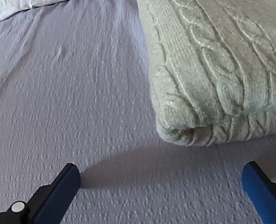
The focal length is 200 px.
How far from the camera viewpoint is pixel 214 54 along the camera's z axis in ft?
0.279

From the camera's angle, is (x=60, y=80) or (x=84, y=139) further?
(x=60, y=80)

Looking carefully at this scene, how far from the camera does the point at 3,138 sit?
13.3cm

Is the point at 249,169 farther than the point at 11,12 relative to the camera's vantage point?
No

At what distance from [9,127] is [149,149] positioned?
11.7 centimetres

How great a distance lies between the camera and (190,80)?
8.7 cm

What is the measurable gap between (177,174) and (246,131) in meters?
0.048

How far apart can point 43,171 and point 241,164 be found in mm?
131

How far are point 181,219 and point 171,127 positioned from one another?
0.053 metres

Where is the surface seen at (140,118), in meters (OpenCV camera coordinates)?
(0.002, 0.005, 0.134)

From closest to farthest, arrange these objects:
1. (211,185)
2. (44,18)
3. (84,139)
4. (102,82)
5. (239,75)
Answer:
1. (239,75)
2. (211,185)
3. (84,139)
4. (102,82)
5. (44,18)

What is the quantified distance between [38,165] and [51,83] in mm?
75

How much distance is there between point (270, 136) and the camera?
0.115 metres

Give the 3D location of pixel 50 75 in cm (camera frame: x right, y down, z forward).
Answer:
(-8.3, -3.3, 16.8)

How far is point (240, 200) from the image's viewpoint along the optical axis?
95mm

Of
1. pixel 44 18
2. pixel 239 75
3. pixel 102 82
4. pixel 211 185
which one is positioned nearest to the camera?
pixel 239 75

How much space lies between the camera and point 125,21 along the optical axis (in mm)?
206

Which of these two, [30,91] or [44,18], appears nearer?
[30,91]

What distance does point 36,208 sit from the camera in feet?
0.231

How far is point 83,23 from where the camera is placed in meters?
0.213

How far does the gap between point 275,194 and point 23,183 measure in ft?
0.495

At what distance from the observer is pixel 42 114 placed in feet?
0.474

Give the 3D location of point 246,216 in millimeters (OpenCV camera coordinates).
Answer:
(61, 61, 89)
